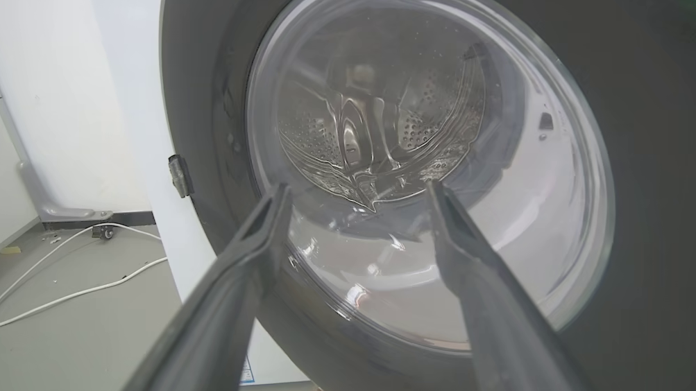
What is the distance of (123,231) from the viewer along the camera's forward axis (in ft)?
3.663

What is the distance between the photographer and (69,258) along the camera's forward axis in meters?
1.010

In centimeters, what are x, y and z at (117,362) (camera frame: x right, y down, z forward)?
(-45.9, 33.2, 70.4)

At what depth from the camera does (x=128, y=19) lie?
1.093 feet

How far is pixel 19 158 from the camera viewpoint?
3.305ft

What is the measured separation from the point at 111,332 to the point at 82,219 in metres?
0.488

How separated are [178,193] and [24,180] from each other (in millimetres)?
975

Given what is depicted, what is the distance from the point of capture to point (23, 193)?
103.1 cm

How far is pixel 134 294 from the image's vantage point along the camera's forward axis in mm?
873

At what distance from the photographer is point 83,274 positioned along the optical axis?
0.952 m

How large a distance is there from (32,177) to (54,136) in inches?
6.45

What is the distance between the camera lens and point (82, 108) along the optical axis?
3.093 feet

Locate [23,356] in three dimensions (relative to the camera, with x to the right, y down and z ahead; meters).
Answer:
(-0.676, 0.337, 0.724)

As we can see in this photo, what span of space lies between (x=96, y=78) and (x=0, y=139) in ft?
1.128

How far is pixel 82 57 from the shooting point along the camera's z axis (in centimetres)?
87.3

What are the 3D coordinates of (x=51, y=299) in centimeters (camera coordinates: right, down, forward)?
(-74.2, 26.0, 87.4)

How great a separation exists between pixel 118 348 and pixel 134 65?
25.48 inches

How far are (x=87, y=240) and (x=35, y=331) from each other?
0.364 metres
